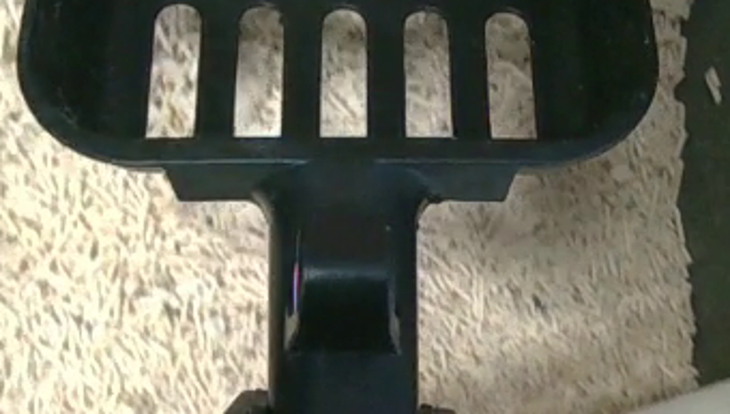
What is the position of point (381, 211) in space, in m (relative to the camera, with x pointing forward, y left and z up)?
(0.140, -0.003, -0.001)

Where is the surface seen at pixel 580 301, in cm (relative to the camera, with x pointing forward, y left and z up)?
(24.0, -5.6, -2.5)

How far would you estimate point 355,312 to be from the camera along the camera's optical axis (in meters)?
0.124

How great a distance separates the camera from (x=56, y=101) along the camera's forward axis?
152mm

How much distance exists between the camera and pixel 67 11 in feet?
0.533

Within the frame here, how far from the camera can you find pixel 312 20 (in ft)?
0.570

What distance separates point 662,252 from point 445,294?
6.0 cm

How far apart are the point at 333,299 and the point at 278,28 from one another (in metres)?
0.078

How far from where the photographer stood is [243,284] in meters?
0.225

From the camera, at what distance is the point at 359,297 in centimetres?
12.3

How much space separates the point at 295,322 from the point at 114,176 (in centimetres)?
10.2

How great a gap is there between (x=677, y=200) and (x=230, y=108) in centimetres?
12.8

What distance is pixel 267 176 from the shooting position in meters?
0.145

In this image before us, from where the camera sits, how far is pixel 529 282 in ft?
0.771

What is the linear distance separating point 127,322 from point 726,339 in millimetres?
147

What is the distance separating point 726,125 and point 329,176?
115 millimetres

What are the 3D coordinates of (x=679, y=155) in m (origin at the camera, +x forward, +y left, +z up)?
(0.233, -0.079, 0.012)

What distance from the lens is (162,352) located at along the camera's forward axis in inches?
8.90
